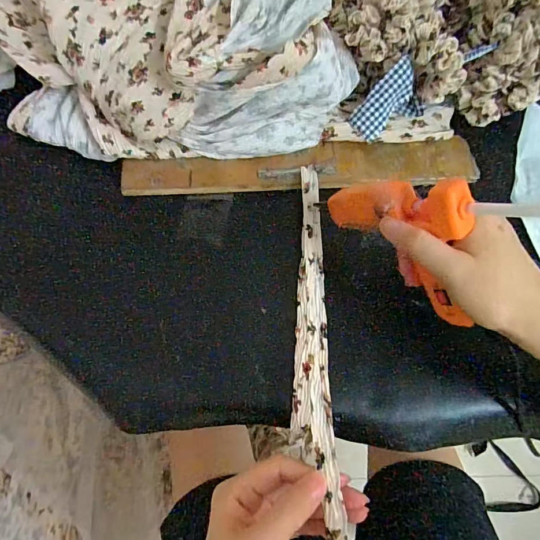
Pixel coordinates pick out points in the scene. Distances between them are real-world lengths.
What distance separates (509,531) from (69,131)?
1.31 m

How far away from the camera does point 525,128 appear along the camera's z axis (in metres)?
0.44

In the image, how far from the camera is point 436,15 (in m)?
0.39

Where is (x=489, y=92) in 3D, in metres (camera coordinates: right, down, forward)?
(0.242, -0.196, 0.423)

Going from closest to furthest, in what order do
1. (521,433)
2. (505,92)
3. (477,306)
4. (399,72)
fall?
(477,306)
(521,433)
(399,72)
(505,92)

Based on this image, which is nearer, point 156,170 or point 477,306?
point 477,306

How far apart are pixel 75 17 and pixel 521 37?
429mm

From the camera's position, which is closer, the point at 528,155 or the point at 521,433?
the point at 521,433

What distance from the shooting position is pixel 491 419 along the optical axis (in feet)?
1.07

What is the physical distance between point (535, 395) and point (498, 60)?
341 mm

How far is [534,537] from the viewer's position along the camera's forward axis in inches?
37.40

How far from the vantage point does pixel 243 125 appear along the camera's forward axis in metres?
0.37

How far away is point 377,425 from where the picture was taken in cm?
37.9

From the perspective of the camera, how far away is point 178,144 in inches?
15.09

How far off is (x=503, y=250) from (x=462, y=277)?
1.40 inches

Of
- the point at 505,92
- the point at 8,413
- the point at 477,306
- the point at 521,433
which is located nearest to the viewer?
the point at 477,306

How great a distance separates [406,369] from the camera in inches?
14.87

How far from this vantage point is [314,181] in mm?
382

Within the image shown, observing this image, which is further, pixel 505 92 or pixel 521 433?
pixel 505 92

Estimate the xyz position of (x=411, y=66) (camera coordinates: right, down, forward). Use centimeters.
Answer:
(14.1, -20.3, 38.2)

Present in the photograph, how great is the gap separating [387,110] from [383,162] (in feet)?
0.17

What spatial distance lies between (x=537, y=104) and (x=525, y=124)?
0.126ft

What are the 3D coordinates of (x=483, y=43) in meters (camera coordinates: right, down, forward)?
(0.233, -0.248, 0.418)
